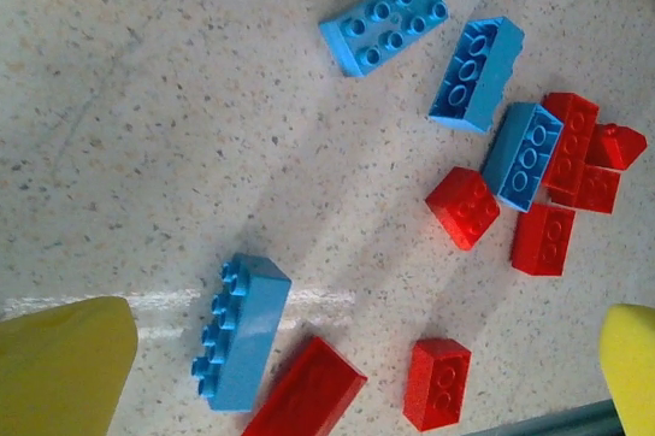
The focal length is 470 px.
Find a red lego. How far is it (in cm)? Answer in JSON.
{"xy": [437, 376], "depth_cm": 28.5}
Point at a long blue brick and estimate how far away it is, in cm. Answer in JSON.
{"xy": [481, 69], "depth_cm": 26.7}
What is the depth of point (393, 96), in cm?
26.6
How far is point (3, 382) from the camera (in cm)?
6.2
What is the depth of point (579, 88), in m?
0.347
